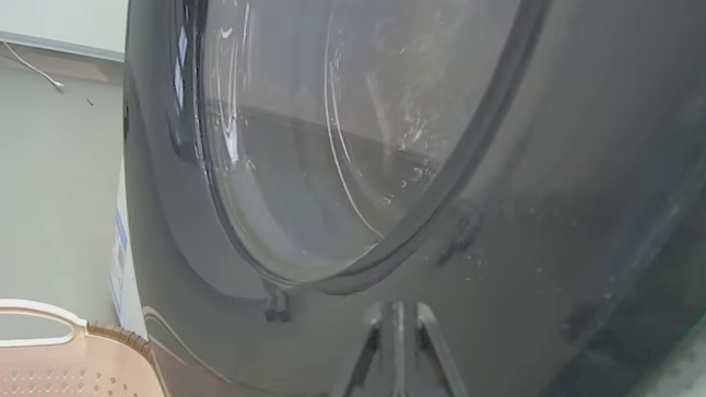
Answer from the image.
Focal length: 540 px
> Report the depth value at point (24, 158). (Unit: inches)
Close to 35.2 in.
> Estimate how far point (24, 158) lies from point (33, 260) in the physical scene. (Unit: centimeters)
My estimate is 27.7 cm.
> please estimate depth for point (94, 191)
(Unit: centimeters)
Roughly 87.0 cm from the viewpoint.
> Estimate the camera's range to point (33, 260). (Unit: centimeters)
It's about 68.5 cm away.
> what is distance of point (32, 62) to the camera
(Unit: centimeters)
The depth is 111.0 cm.
